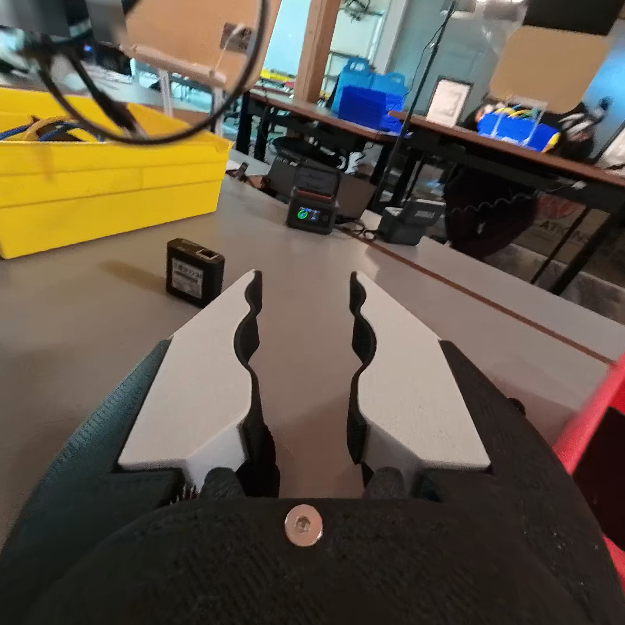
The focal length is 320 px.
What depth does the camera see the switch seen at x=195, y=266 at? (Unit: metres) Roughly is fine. 0.28 metres.
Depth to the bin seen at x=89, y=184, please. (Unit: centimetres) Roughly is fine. 30 centimetres.
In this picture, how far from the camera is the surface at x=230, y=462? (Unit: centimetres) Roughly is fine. 7 centimetres.
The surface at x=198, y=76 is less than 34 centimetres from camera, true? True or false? False.
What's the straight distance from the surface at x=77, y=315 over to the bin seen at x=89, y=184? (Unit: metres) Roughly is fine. 0.14 metres.
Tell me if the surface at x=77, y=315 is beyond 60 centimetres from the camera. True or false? False.
